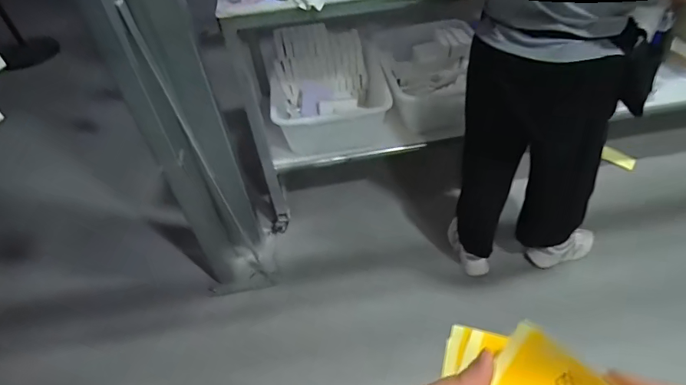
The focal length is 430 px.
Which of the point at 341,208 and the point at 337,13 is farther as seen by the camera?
the point at 341,208

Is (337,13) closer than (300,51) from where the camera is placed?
Yes

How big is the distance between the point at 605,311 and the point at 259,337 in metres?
1.148

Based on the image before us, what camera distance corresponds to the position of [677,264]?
4.438 ft

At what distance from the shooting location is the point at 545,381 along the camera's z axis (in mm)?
255

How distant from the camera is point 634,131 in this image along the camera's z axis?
199.6 centimetres

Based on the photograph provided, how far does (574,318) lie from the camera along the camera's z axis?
1456mm

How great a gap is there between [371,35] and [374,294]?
101.4 cm

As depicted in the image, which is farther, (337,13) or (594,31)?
(337,13)

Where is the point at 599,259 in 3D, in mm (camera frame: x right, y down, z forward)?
(909, 238, 1534)

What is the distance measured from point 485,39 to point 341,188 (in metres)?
0.808

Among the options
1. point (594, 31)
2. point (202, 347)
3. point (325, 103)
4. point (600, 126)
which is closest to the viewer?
point (594, 31)

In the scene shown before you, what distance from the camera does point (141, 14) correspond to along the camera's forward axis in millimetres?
996

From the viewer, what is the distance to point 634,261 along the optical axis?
145.5 cm

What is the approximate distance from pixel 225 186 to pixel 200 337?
49.9 cm

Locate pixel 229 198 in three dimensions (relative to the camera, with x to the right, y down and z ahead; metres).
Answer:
(-0.389, 0.020, 1.478)

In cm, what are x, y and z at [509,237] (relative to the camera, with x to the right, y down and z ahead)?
(58.7, 15.9, 153.2)

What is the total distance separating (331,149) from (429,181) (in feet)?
1.294

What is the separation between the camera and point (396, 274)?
1.623m

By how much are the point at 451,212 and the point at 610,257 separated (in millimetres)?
560

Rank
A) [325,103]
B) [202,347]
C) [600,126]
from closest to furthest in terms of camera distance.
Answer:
1. [600,126]
2. [202,347]
3. [325,103]

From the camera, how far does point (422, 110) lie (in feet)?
5.021

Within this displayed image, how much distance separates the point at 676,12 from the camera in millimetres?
1510
